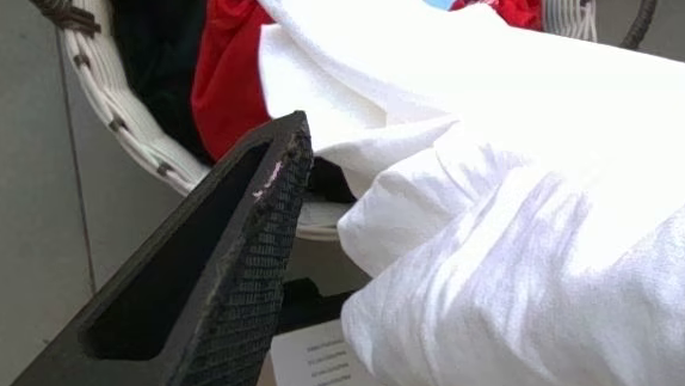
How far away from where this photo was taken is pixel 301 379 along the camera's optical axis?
603 mm

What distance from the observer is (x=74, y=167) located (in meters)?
0.824

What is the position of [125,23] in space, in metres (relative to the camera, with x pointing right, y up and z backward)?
(-0.150, 0.121, -0.589)

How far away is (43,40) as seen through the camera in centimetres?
82.1

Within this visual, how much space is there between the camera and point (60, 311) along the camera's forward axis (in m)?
0.813

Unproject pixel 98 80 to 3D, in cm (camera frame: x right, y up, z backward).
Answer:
(-14.8, 7.1, -52.3)

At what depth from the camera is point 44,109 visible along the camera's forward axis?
0.819 metres

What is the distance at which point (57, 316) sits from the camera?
0.812m

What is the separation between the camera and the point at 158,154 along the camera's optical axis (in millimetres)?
527

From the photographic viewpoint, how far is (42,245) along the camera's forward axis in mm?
813

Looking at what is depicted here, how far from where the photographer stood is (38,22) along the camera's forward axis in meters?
0.821

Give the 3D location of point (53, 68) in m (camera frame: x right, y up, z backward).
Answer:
(-0.274, 0.122, -0.821)
